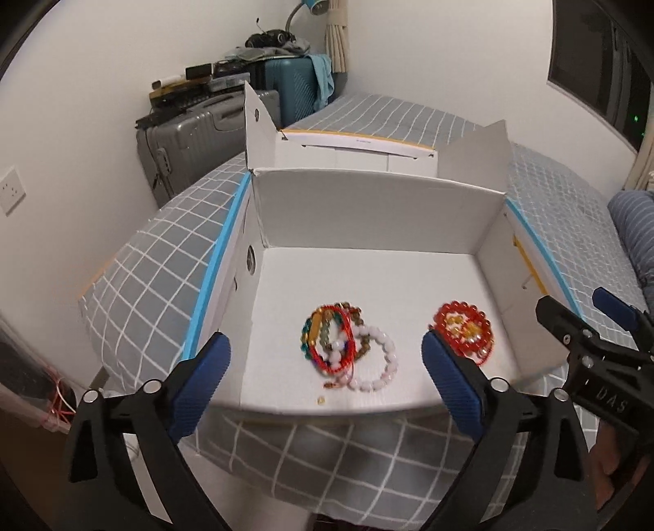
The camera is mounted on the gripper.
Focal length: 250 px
Operator: Range to point (528, 352), in inches? Tell me briefly.
Robot: 8.5 inches.
Operator: Is point (410, 363) more in the foreground than point (231, 85)?
Robot: yep
Operator: Say which is more distant from the camera: point (329, 331) or the open white cardboard box at (368, 213). Answer in a sentence.
Robot: The farther one is the open white cardboard box at (368, 213).
Operator: Which of point (352, 55) and point (254, 181) is at the greater distance from the camera? Answer in a sentence.
Robot: That would be point (352, 55).
Operator: Is point (262, 339) in excess of 5 inches from the lens?
Robot: yep
